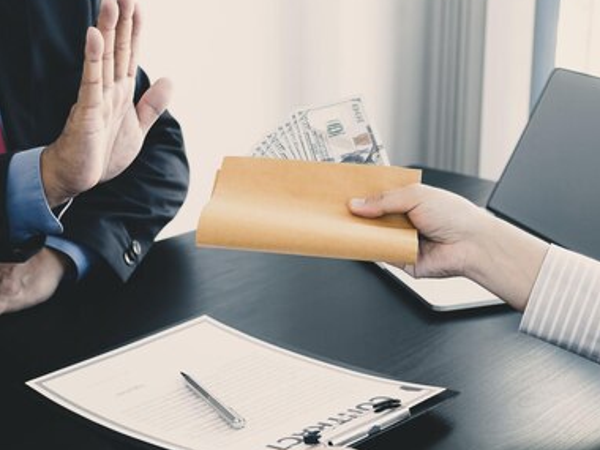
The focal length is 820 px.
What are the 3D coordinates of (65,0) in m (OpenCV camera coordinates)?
(-0.42, -0.40, 1.49)

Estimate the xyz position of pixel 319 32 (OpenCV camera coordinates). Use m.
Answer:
(0.06, -0.63, 2.71)

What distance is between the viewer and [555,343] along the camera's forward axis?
39.0 inches

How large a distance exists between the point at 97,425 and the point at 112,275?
41 cm

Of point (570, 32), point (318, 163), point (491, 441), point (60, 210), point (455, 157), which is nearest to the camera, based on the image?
point (491, 441)

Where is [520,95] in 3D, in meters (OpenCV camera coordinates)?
(0.63, -0.37, 2.35)

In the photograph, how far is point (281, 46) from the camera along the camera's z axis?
272cm

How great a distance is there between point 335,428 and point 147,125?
0.67 m

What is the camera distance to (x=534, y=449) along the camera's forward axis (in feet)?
2.65

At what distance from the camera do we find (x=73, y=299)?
3.91ft

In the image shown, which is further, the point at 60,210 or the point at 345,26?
the point at 345,26

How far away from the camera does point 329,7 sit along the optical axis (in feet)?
8.72

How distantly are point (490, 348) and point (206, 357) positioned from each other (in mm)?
349

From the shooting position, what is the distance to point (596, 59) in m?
2.18

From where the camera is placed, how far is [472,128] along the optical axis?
2550mm

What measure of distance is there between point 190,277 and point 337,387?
42cm

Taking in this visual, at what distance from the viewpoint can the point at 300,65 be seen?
9.13 ft

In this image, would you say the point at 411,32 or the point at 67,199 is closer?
the point at 67,199

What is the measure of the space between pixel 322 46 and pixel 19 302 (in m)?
1.77

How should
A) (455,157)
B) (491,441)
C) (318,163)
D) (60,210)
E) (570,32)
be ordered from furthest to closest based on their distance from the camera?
1. (455,157)
2. (570,32)
3. (60,210)
4. (318,163)
5. (491,441)

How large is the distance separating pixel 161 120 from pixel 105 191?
208 mm

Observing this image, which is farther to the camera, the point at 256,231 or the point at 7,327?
the point at 7,327

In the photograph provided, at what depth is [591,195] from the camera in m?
1.33
